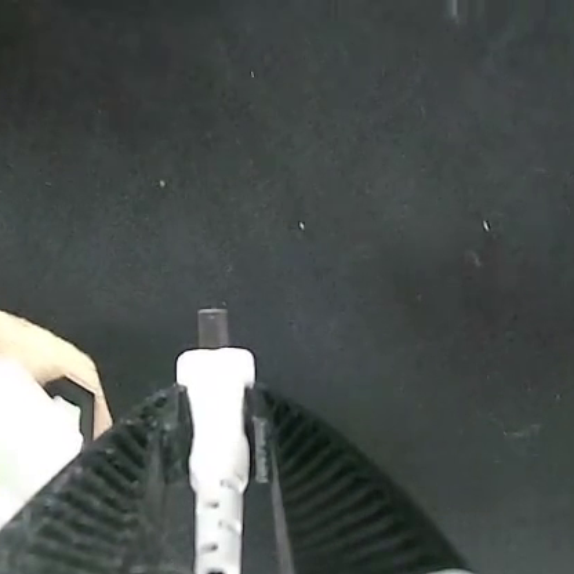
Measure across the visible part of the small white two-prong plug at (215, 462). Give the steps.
Actual size ~ 4.6 cm
Opposite edges: (215, 349), (215, 570)
Size in pixels = 570 - 349 = 221 px
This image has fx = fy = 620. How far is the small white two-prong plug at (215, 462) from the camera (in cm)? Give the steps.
Distance = focal length * actual size / size in pixels = 620 * 4.6 / 221 = 12.9 cm
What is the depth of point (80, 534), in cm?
9.1
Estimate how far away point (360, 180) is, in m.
0.192
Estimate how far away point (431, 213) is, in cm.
19.7
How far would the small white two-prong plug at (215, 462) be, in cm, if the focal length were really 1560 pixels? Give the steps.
Distance = focal length * actual size / size in pixels = 1560 * 4.6 / 221 = 32.5 cm
